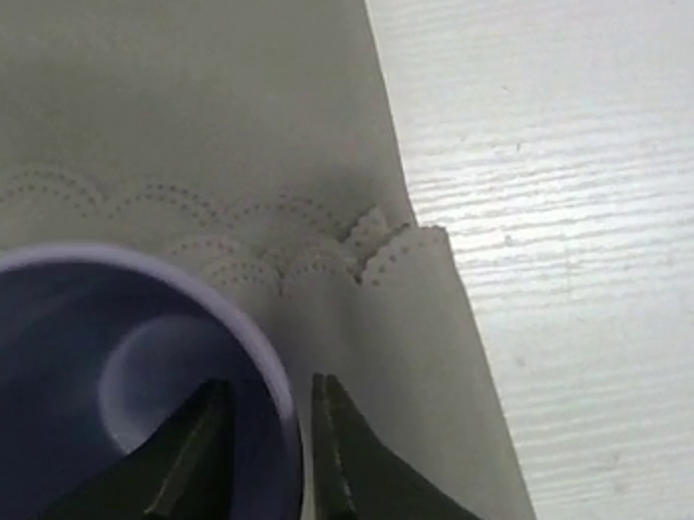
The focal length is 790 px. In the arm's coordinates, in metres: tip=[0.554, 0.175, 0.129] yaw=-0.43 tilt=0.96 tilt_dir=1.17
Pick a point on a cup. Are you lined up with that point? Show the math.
Cup: at (52, 355)
Where the gripper would land if lowered straight down: (296, 380)
Gap right in the image ≈ -0.053 m
Gap up in the image ≈ 0.008 m
Image right, in the arm's axes = (cos(yaw), sin(yaw)) = (cos(-0.43), sin(-0.43)) = (0.909, -0.417)
Image up, in the arm's axes = (-sin(yaw), cos(yaw)) = (0.417, 0.909)
Move = gap right * image right + gap up * image up = -0.053 * (0.909, -0.417) + 0.008 * (0.417, 0.909) = (-0.045, 0.029) m
Target = tip + move = (0.554, 0.175) + (-0.045, 0.029) = (0.509, 0.204) m
Distance to move = sqrt((-0.045)^2 + 0.029^2) = 0.054 m
Lined up (within 0.02 m)? 0.054 >= 0.02, so no
